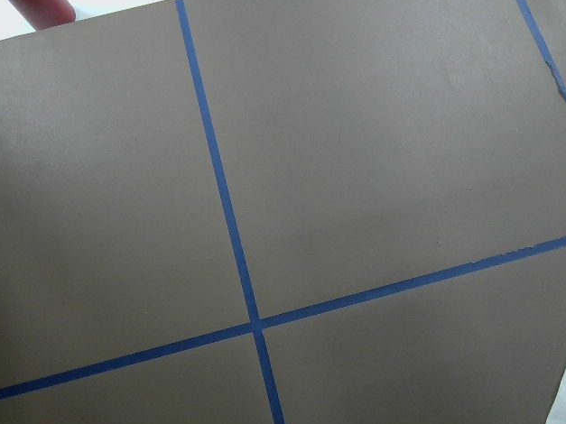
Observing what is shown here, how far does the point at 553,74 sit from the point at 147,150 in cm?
47.3

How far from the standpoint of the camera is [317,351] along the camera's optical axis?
16.47 inches

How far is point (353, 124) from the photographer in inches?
18.65

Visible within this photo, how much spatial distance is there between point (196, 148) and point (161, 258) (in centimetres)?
12.7

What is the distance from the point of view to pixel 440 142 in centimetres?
46.6

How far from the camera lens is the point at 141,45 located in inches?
19.80

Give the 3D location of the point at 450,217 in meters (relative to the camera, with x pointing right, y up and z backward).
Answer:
(0.178, -0.006, -0.447)

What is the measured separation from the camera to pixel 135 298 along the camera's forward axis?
0.43 m

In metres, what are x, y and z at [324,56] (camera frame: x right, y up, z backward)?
(0.049, 0.183, -0.494)

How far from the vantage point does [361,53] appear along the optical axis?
0.49 m

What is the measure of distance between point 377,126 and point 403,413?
29.9 cm

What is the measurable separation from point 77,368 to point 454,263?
398mm

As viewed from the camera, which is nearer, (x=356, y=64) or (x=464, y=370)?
(x=464, y=370)

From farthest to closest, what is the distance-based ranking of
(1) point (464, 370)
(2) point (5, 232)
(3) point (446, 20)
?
(3) point (446, 20) > (2) point (5, 232) > (1) point (464, 370)

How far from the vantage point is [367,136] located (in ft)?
1.54

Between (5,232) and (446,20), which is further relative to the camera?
(446,20)

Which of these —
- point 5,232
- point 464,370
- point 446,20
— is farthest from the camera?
point 446,20

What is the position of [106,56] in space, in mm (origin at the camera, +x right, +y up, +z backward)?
(-209, 185, -500)

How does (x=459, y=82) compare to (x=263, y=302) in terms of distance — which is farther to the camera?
(x=459, y=82)

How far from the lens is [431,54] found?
491mm

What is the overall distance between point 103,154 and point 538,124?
1.602 ft

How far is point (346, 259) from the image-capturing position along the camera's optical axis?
17.29 inches

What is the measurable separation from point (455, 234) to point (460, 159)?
0.09 meters
